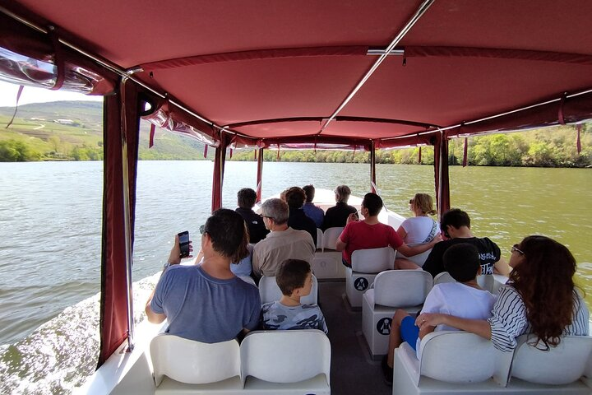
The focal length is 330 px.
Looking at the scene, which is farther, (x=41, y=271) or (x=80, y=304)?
(x=41, y=271)

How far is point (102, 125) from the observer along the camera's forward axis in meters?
1.80

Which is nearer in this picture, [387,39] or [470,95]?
[387,39]

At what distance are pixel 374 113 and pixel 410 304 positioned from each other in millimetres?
2126

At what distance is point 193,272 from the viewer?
1388 mm

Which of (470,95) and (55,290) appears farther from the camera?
(55,290)

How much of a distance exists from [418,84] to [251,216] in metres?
1.76

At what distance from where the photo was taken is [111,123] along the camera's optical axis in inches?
70.6

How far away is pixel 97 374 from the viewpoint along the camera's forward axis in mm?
1593

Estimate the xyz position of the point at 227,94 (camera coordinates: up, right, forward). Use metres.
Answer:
(0.81, -0.54, 2.62)

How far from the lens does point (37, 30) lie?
1181mm

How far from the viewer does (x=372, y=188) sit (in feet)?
21.4

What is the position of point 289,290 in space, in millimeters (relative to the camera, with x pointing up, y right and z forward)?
(-433, -33, 1563)

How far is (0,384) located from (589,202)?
82.4 feet

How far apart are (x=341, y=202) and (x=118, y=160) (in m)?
2.76

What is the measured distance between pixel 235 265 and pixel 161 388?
1000mm

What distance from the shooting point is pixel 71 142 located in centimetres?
1794

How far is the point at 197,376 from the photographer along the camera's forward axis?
1437 millimetres

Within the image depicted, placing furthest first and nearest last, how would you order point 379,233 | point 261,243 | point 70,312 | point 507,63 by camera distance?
point 70,312
point 379,233
point 261,243
point 507,63

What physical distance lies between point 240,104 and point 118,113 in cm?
136

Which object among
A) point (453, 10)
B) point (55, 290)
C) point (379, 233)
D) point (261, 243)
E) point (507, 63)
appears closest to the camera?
point (453, 10)

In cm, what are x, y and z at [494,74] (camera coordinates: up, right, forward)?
(73, 118, 199)

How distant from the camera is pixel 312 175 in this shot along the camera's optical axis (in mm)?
29094
